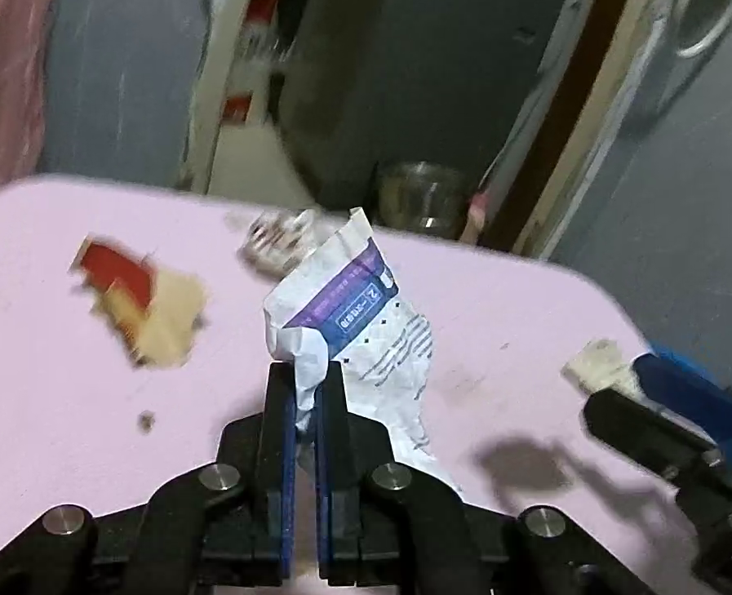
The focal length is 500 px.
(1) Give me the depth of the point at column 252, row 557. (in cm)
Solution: About 6.3 cm.
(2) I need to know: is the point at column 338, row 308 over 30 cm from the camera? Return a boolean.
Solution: false
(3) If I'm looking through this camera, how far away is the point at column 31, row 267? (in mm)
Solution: Roughly 195 mm.
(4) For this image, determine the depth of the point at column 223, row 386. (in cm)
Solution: About 19.4 cm.
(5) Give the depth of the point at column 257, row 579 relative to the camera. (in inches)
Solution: Depth: 2.6 in.
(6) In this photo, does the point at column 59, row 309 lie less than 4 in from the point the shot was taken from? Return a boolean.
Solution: false
